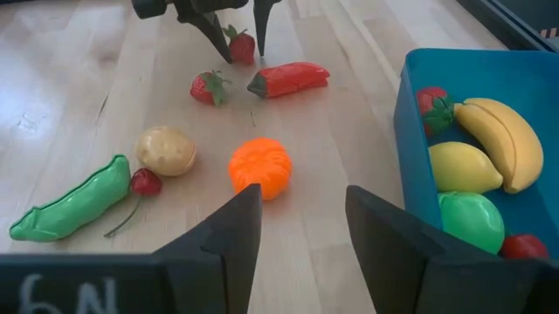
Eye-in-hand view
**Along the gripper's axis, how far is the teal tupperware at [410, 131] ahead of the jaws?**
The teal tupperware at [410, 131] is 10.9 cm ahead.

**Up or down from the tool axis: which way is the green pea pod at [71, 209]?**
Move down.

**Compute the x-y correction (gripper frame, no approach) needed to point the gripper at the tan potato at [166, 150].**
You'd move 10.4 cm to the left and 2.3 cm down.

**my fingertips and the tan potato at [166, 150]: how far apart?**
Close to 16.4 cm.

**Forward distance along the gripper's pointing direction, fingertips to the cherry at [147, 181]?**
11.6 cm or so.

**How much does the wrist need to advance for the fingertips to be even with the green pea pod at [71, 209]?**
About 9.0 cm along the axis.

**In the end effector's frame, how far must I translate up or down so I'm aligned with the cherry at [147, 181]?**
For the arm to point straight at the cherry at [147, 181], its up/down shift in the tool frame is 4.8 cm down.

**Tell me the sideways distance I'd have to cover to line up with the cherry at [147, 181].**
12.0 cm to the left, approximately.

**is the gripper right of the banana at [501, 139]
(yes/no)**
No.

